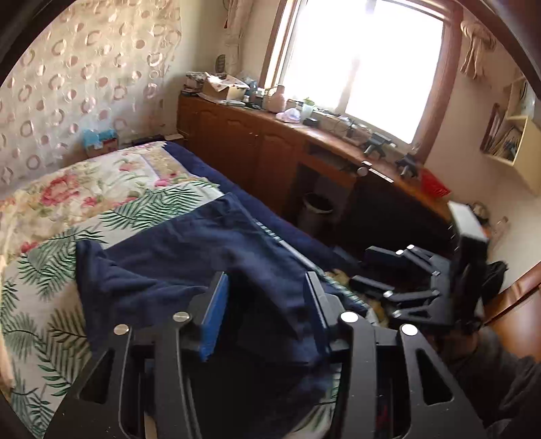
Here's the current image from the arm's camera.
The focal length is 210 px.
Which of the spot at (142, 268) or the spot at (138, 151) is the shorter distance from the camera? Tell me briefly.
Answer: It looks like the spot at (142, 268) is nearer.
Depth of the spot at (288, 110) from the viewer? Give it in centimetres. Tell me briefly.
Answer: Its depth is about 121.2 cm.
which is deeper the spot at (243, 188) or the spot at (370, 236)
Tell me briefly.
Answer: My answer is the spot at (243, 188).
How far from the camera would you say the spot at (298, 126) is? Give it in centimetres. Tell me briefly.
Answer: That's 119.3 cm.
Let me know the depth of the spot at (101, 173). Give it in centimetres. Tell me briefly.
Answer: The spot at (101, 173) sits about 78.2 cm away.
Next, the distance between the spot at (288, 110) and the spot at (370, 236). Give it in centimetres. Tell me briefly.
Answer: It comes to 97.5 cm.
What distance is there between the spot at (298, 126) and the spot at (142, 268)? Give it in centimetres. Tell me briefly.
Answer: 123.6 cm or so.
